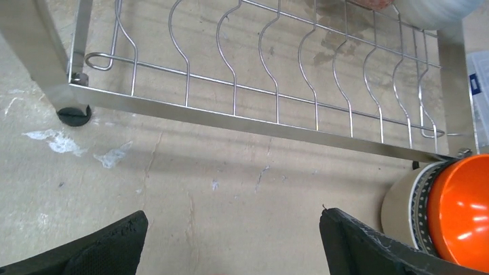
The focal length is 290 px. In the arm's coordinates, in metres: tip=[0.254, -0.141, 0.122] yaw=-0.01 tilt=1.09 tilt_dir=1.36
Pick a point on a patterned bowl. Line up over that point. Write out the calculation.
Patterned bowl: at (409, 207)
Spot straight below the gripper: (195, 221)
Offset right in the image ≈ 0.182 m
Offset up in the image ≈ 0.014 m
Image right, in the arm's axes = (cos(yaw), sin(yaw)) = (cos(-0.01), sin(-0.01)) = (1.000, -0.010)
Image up, in the arm's axes = (-sin(yaw), cos(yaw)) = (0.010, 1.000)
Move = offset right · image right + offset up · image up = 0.182 · (1.000, -0.010) + 0.014 · (0.010, 1.000) = (0.182, 0.012) m
Target = tip + move = (0.254, -0.141) + (0.182, 0.012) = (0.436, -0.129) m
Distance to move = √(0.182² + 0.012²) = 0.182 m
Lined up to begin with (within 0.02 m)? 0.182 ≥ 0.02, so no
